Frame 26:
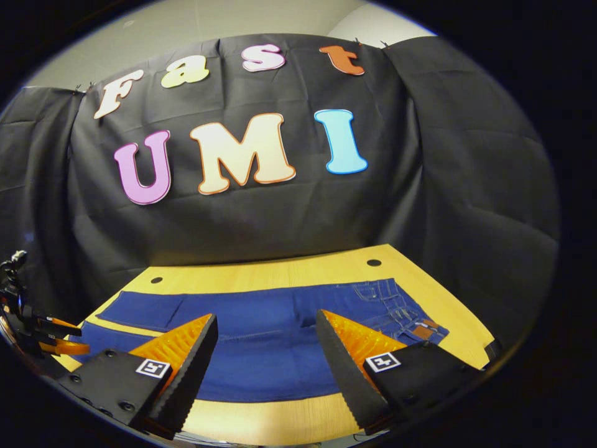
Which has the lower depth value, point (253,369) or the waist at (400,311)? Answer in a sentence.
From the camera's viewpoint, the closer of point (253,369) and the waist at (400,311) is point (253,369).
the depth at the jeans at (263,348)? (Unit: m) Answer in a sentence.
The z-distance from the camera to the jeans at (263,348) is 0.32 meters.
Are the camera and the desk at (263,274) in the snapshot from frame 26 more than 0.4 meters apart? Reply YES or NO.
YES.
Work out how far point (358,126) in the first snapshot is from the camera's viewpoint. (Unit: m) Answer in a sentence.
By my estimate, point (358,126) in the first snapshot is 0.65 meters from the camera.
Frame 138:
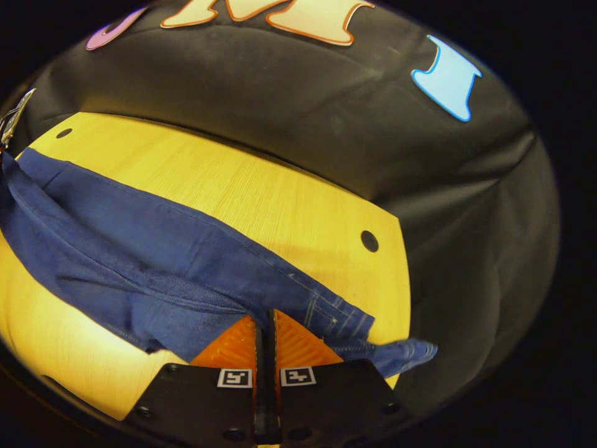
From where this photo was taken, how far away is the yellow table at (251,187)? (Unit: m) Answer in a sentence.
The depth at the yellow table at (251,187) is 0.33 meters.
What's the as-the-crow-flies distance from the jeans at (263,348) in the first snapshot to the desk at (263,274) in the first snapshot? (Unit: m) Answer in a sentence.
A straight line from the jeans at (263,348) in the first snapshot to the desk at (263,274) in the first snapshot would be 0.33 meters long.
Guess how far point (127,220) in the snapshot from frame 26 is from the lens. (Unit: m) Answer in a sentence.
The camera is separated from point (127,220) in the snapshot from frame 26 by 0.57 meters.
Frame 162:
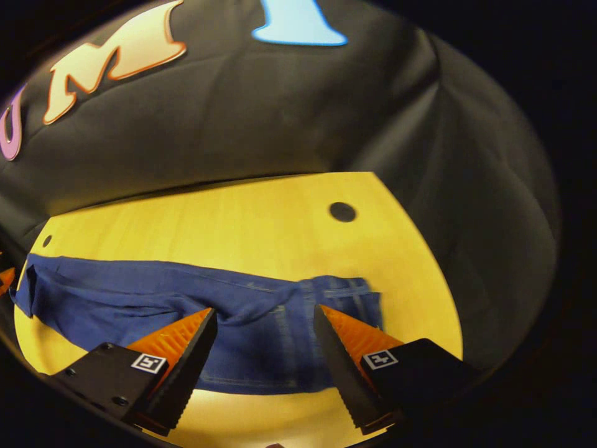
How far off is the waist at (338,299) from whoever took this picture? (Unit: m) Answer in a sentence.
The camera is separated from the waist at (338,299) by 0.22 meters.
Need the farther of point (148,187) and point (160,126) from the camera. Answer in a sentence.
From the camera's viewpoint, the farther of point (148,187) and point (160,126) is point (148,187).
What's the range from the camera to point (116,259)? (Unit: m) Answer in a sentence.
From where the picture was taken, point (116,259) is about 0.24 meters away.
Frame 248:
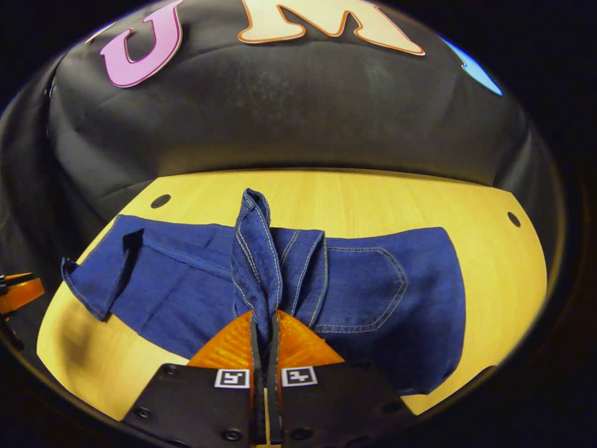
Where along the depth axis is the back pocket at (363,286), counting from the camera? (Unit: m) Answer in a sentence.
The depth of the back pocket at (363,286) is 0.19 meters.
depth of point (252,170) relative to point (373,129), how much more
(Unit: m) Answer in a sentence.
How much farther point (252,170) is than point (373,129) from the camera: 0.11 meters.
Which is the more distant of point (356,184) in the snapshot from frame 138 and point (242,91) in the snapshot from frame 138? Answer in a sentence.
Depth comparison of point (356,184) in the snapshot from frame 138 and point (242,91) in the snapshot from frame 138: the farther is point (356,184) in the snapshot from frame 138.
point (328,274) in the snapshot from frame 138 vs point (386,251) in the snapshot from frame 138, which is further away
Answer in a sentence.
Of point (328,274) in the snapshot from frame 138 and point (386,251) in the snapshot from frame 138, the one with the larger depth is point (386,251) in the snapshot from frame 138.
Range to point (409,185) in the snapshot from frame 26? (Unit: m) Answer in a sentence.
Point (409,185) in the snapshot from frame 26 sits 0.77 meters from the camera.
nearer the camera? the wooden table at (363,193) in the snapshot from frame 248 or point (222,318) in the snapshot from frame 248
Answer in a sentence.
Of the wooden table at (363,193) in the snapshot from frame 248 and point (222,318) in the snapshot from frame 248, the lower depth value goes to point (222,318) in the snapshot from frame 248.
